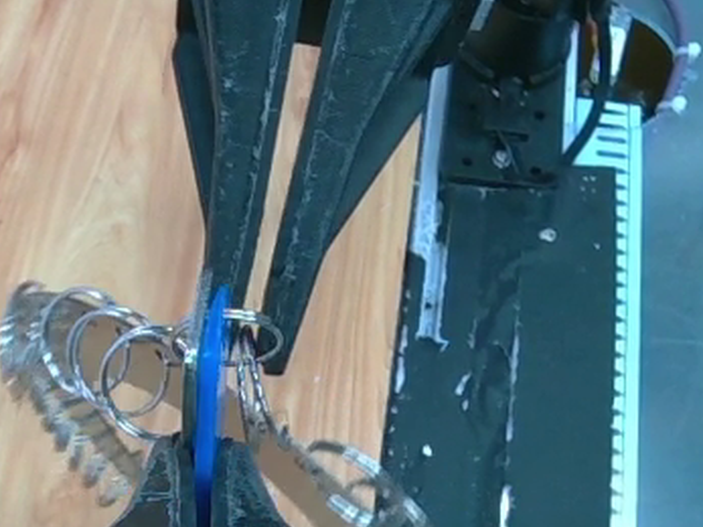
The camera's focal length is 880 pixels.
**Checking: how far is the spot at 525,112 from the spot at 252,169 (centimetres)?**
44.5 centimetres

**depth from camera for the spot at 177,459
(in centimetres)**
12.9 centimetres

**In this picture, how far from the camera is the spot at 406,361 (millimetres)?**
495 millimetres

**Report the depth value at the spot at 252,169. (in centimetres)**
14.4 centimetres

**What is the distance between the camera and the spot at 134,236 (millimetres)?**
516 millimetres

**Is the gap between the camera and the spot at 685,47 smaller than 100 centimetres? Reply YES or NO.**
YES

